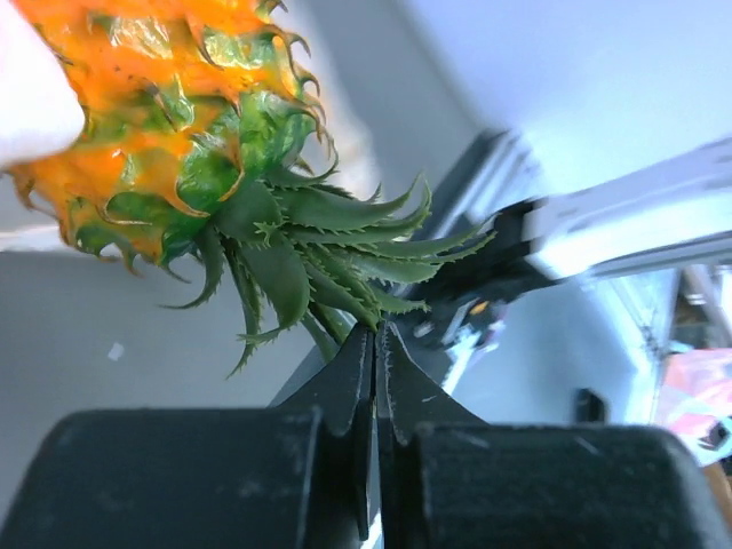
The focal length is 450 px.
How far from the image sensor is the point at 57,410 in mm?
292

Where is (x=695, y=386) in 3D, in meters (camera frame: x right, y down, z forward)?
(0.714, 0.244, 0.973)

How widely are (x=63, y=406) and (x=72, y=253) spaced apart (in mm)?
104

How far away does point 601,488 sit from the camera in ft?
0.100

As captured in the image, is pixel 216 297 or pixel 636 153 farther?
pixel 636 153

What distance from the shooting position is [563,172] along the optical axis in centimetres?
71.6

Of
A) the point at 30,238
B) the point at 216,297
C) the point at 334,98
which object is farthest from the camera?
the point at 334,98

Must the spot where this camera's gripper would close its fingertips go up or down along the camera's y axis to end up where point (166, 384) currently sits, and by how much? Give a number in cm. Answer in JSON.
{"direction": "down", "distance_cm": 6.4}

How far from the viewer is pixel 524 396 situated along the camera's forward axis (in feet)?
2.020

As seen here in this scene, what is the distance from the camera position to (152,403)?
329 mm

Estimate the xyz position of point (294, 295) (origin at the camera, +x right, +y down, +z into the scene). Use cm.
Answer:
(-2.4, 0.6, 13.8)

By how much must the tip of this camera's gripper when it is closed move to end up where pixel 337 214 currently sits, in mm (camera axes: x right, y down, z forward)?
(-12, -39, -6)

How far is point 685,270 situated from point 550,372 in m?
0.691

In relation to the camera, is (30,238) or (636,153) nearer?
(30,238)

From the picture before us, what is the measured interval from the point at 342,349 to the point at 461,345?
453mm

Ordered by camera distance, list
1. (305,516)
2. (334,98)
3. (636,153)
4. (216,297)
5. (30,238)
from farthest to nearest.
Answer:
(636,153) → (334,98) → (216,297) → (30,238) → (305,516)

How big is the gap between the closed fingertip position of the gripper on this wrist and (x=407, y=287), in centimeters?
36.2

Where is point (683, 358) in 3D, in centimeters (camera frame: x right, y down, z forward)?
(72.3, 19.3, 102.5)

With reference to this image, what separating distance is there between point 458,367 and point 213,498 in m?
0.530

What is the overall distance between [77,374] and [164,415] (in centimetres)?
33.1

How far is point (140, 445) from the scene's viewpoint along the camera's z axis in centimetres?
3.3

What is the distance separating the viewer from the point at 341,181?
48.2cm

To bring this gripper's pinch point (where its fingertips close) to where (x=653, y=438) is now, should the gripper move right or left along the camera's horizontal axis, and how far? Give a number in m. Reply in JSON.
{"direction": "right", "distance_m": 0.020}

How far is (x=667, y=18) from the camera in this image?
51.3 centimetres

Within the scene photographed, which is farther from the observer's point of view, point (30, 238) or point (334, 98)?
point (334, 98)

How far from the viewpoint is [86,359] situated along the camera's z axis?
12.12 inches

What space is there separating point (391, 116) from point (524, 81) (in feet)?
0.771
